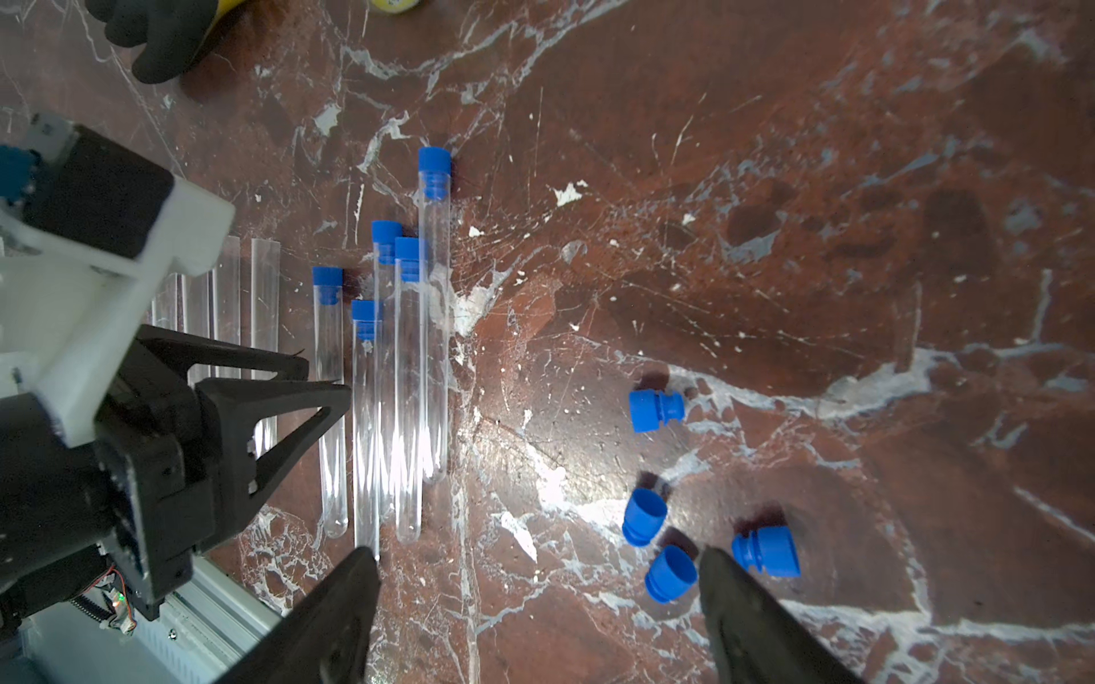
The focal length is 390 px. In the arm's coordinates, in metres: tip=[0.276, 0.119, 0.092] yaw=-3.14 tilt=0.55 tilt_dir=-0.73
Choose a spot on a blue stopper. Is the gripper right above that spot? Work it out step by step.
Blue stopper: at (762, 547)
Where the gripper would land: (616, 445)
Offset right in the image ≈ 0.058 m
Offset up in the image ≈ -0.023 m
Image right, in the arm's axes = (cos(yaw), sin(yaw)) = (cos(-3.14), sin(-3.14)) = (-1.000, -0.002)
Image up, in the arm's axes = (-sin(yaw), cos(yaw)) = (0.002, -1.000)
Move = offset right × image right + offset up × image up = 0.058 × (-1.000, -0.002) + (-0.023) × (0.002, -1.000) = (-0.058, 0.023) m
Goal = tip + move = (0.276, 0.119) + (-0.058, 0.023) = (0.218, 0.142) m
Distance to move = √((-0.058)² + 0.023²) = 0.062 m
Lined up (within 0.02 m)? 0.062 ≥ 0.02, so no
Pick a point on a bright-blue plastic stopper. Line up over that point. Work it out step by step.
Bright-blue plastic stopper: at (656, 407)
Where the gripper would land: (616, 445)
Offset right in the image ≈ 0.018 m
Offset up in the image ≈ 0.021 m
Image right, in the arm's axes = (cos(yaw), sin(yaw)) = (cos(-3.14), sin(-3.14)) = (-1.000, -0.002)
Image up, in the arm's axes = (-sin(yaw), cos(yaw)) = (0.002, -1.000)
Move = offset right × image right + offset up × image up = 0.018 × (-1.000, -0.002) + 0.021 × (0.002, -1.000) = (-0.018, -0.021) m
Goal = tip + move = (0.276, 0.119) + (-0.018, -0.021) = (0.258, 0.098) m
Distance to move = √((-0.018)² + (-0.021)²) = 0.028 m
Already lined up (within 0.02 m)? 0.028 ≥ 0.02, so no
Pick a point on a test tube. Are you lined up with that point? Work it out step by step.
Test tube: at (435, 162)
Where the gripper would land: (616, 445)
Offset right in the image ≈ -0.086 m
Offset up in the image ≈ 0.120 m
Image right, in the arm's axes = (cos(yaw), sin(yaw)) = (cos(-3.14), sin(-3.14)) = (-1.000, -0.002)
Image up, in the arm's axes = (-sin(yaw), cos(yaw)) = (0.002, -1.000)
Move = offset right × image right + offset up × image up = -0.086 × (-1.000, -0.002) + 0.120 × (0.002, -1.000) = (0.086, -0.120) m
Goal = tip + move = (0.276, 0.119) + (0.086, -0.120) = (0.362, -0.001) m
Distance to move = √(0.086² + (-0.120)²) = 0.148 m
Lined up (within 0.02 m)? 0.148 ≥ 0.02, so no
